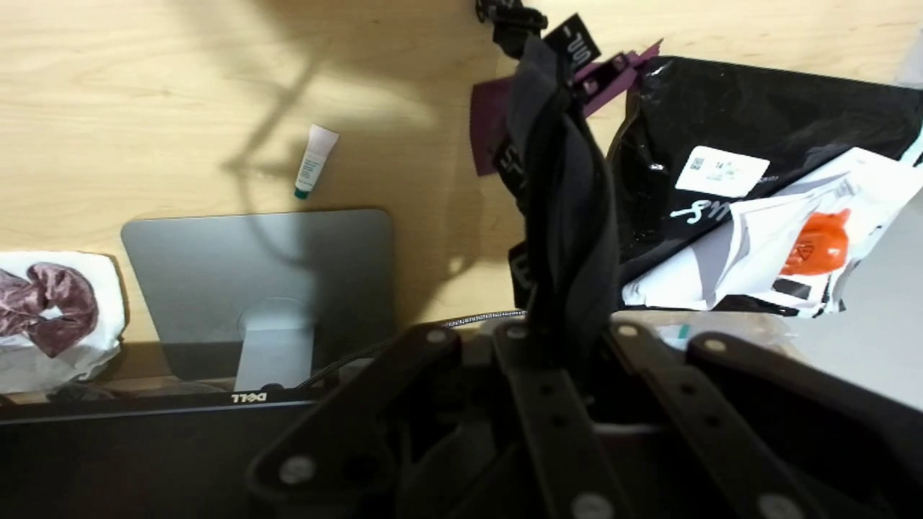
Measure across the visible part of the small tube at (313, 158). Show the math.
Physical size ≈ 6.7 cm
Endpoints: (298, 197), (326, 129)
Apparent size = sqrt((326 - 298)^2 + (197 - 129)^2) = 74 px
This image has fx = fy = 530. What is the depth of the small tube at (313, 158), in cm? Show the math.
Distance = focal length * physical size / apparent size = 530 * 6.7 / 74 = 48.0 cm
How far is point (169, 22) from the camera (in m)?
0.399
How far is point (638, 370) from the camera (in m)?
0.112
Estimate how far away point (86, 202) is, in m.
0.467
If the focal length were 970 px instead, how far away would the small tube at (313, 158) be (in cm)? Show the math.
Distance = focal length * physical size / apparent size = 970 * 6.7 / 74 = 87.8 cm
